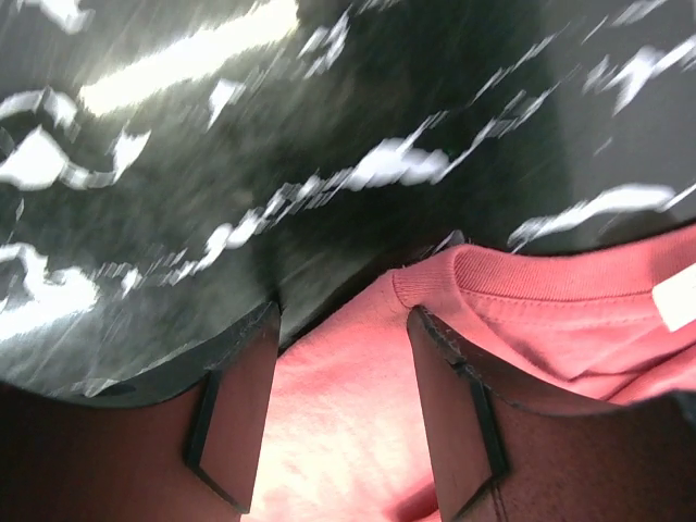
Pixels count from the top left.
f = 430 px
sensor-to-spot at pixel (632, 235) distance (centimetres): 13.8
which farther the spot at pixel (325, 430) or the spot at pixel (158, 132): spot at pixel (325, 430)
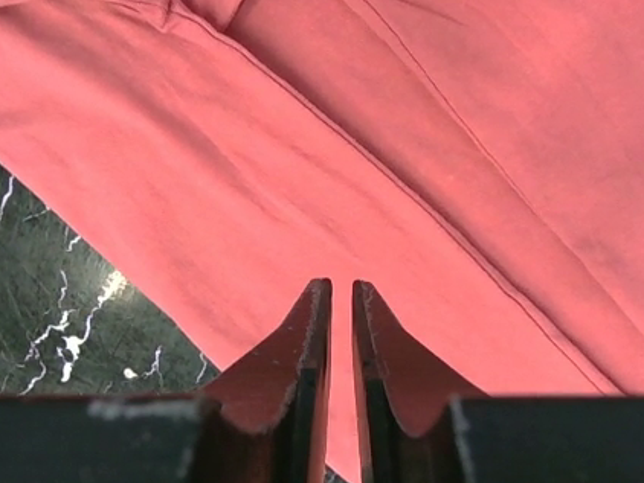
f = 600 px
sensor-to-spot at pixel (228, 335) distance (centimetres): 28.2
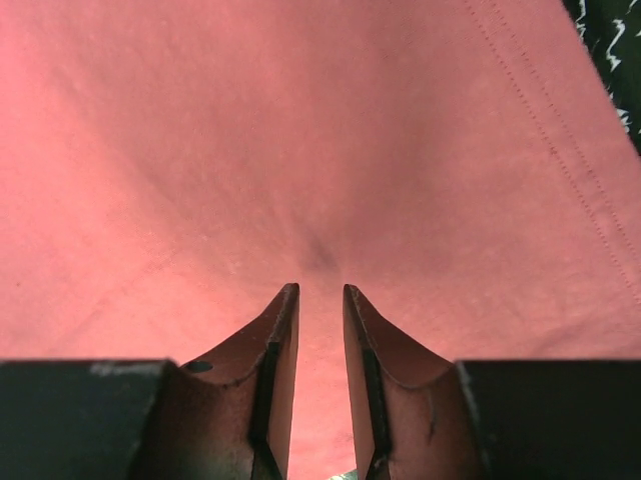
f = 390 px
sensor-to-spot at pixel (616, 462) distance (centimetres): 2.9
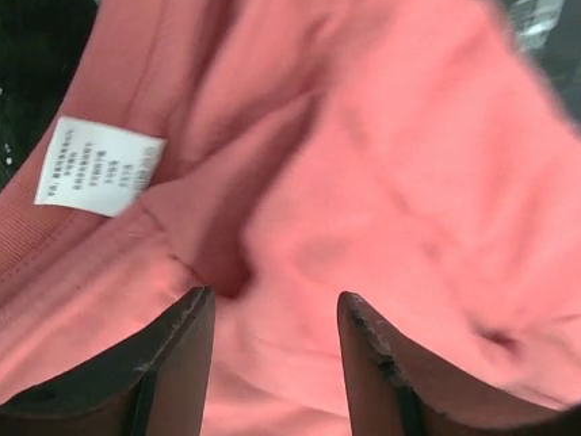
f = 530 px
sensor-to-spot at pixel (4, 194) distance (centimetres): 14.7
